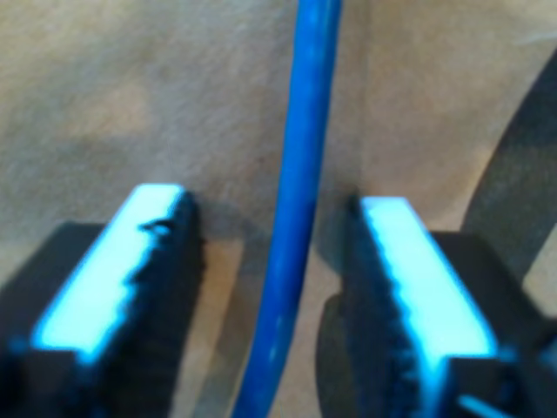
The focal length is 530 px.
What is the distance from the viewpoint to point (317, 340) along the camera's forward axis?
12.7 cm

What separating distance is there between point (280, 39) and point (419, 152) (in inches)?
1.43

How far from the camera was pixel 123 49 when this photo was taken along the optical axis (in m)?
0.093

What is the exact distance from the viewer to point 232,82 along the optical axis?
0.096 m

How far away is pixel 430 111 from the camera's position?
10.3 cm

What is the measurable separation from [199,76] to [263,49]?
1.2cm

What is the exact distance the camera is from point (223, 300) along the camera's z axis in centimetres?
11.7

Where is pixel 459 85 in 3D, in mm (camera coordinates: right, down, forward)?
(33, -23, 101)

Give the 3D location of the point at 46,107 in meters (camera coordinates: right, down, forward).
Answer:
(-0.044, -0.018, 0.098)

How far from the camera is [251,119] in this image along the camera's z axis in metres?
0.099

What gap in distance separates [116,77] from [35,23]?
1.6 centimetres

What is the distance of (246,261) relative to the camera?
11.3 cm

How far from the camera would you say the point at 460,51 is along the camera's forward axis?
0.322 feet

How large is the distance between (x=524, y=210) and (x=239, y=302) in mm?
65

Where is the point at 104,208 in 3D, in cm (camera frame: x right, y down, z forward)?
(-3.6, 0.0, 10.5)

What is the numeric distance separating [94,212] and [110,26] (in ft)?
0.118

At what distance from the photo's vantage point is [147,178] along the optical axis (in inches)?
4.05
